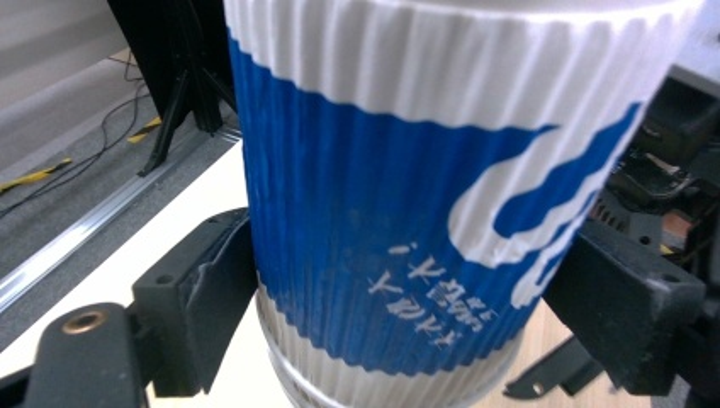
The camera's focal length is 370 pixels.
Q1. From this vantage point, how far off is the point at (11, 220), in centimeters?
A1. Around 121.5 cm.

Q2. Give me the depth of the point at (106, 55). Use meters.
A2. Around 1.521 m.

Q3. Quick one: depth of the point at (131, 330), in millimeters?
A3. Looks like 62 mm.

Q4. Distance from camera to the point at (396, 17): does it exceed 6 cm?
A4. no

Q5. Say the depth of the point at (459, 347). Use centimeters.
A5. Close to 7.0 cm.

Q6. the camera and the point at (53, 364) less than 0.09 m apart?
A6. yes

